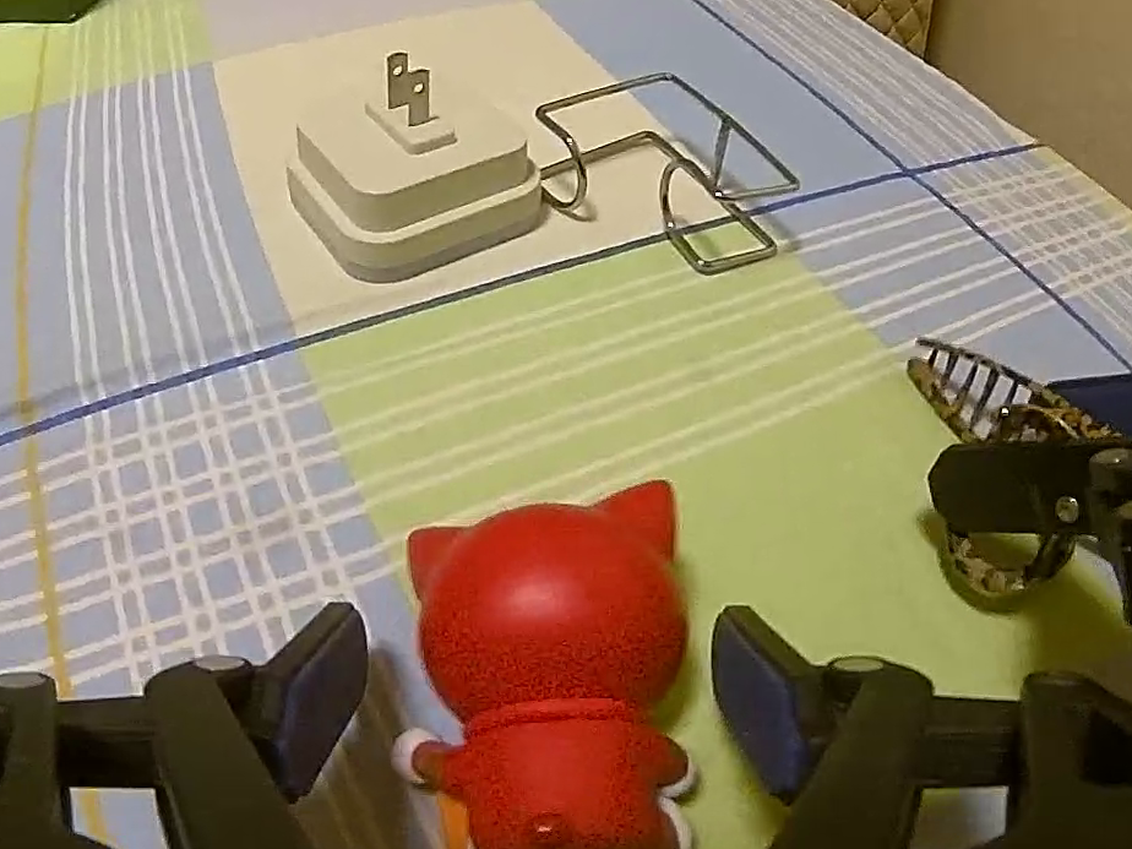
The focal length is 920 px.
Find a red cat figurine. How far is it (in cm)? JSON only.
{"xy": [550, 624], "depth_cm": 12.9}
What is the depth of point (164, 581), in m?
0.183
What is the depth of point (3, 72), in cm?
33.5
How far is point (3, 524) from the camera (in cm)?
18.7
